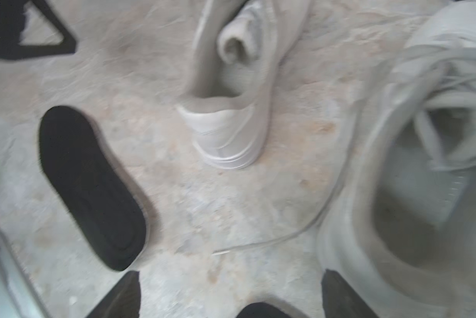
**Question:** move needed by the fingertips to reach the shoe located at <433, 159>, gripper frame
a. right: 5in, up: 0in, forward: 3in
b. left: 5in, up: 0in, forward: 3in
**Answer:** a.

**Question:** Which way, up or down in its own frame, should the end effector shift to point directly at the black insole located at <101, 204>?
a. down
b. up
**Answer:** a.

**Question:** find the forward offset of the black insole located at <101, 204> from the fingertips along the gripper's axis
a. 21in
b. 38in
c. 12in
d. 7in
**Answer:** d.

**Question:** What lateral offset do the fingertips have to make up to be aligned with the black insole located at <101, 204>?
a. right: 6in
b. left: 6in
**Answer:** b.

